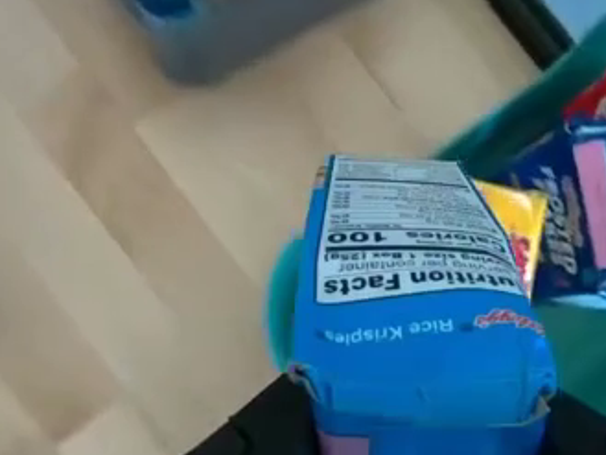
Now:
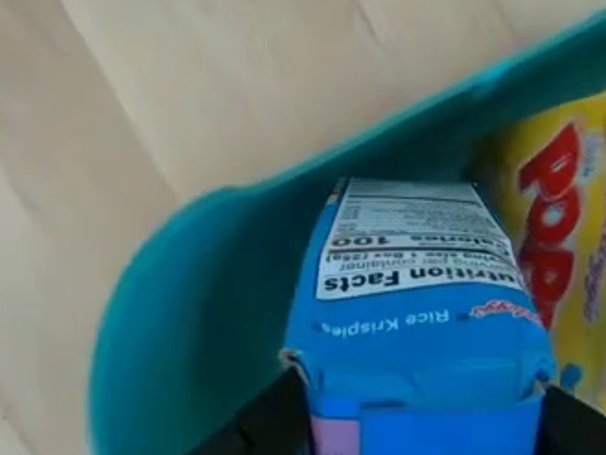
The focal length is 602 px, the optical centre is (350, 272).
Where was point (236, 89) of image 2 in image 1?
[278, 207]
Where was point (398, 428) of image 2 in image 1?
moved
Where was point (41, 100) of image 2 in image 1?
[164, 232]
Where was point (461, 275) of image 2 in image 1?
moved
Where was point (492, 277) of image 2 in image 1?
moved
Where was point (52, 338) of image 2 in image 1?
[184, 379]
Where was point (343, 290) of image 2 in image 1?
moved
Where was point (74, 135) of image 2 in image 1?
[186, 249]
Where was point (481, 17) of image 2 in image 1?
[413, 142]
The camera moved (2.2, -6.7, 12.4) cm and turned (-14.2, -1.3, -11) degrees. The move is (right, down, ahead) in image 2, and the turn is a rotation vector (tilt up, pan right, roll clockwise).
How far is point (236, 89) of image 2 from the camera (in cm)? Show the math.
Match in image 1: (278, 207)
Lens distortion: small
Without the rotation = (278, 207) rotated by (14.2, 1.3, 11) degrees = (317, 37)
Shift in x = 317 - 236 = 81 px
Pixels from centre = 317 - 350 = -33 px
Depth = (focal length * move right - pixels from centre * move ahead) / shift = (602 * 2.2 - (-33) * 12.4) / 81 = (1324.4 - (-409.2)) / 81 = 1733.6 / 81 = 21.4 cm
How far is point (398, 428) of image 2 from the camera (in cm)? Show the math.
Match in image 1: it moved, so can't triangulate
Depth ~ 7.3 cm
